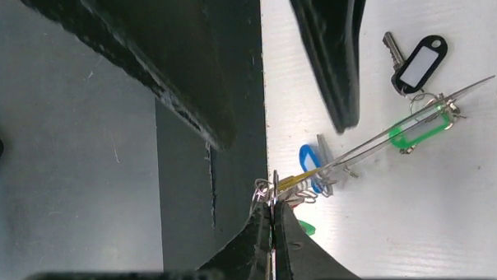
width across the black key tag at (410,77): 21 mm
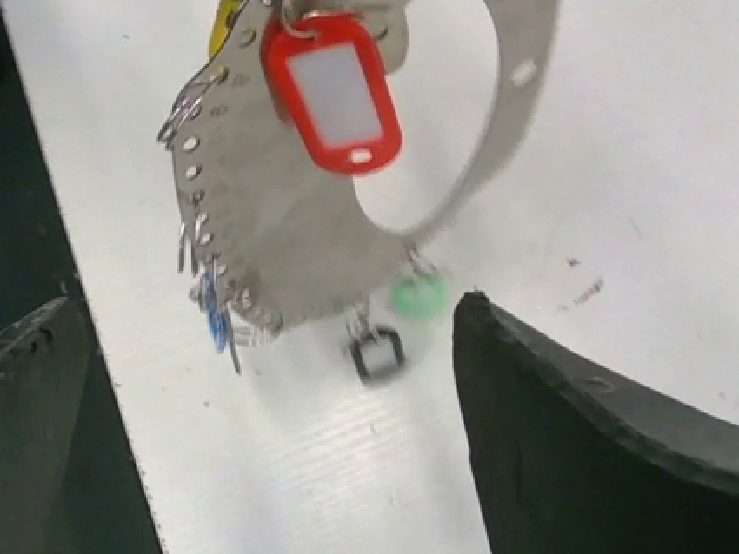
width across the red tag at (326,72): 22 mm
